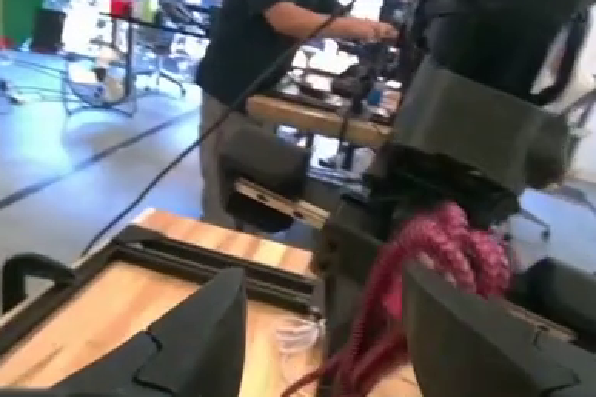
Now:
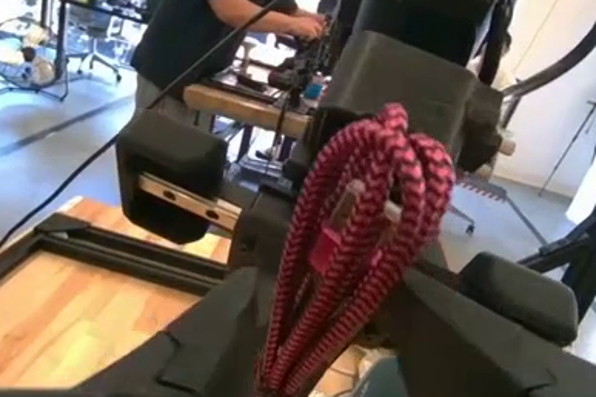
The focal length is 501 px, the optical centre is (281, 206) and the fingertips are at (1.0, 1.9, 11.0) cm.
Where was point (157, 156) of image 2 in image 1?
[249, 165]
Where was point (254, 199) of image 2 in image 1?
[337, 205]
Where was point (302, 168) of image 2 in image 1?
[379, 179]
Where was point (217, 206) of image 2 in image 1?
[302, 208]
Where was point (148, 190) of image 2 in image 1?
[244, 192]
